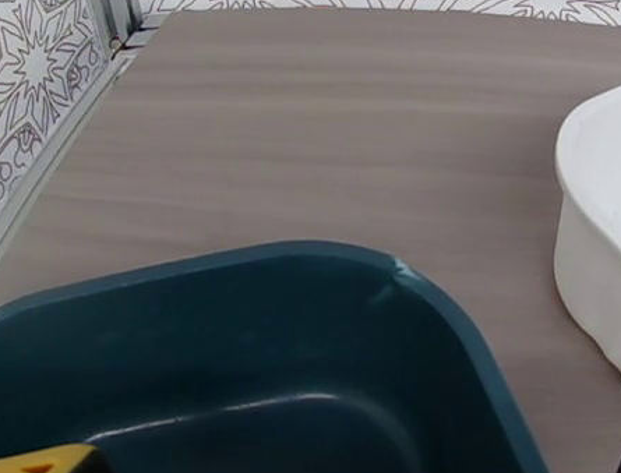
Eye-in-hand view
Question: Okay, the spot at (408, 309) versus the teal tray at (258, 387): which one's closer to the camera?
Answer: The spot at (408, 309).

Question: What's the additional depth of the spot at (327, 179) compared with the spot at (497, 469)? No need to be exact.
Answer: 15cm.

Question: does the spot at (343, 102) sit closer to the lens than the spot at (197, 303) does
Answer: No.

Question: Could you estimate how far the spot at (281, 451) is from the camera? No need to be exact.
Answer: 19cm.

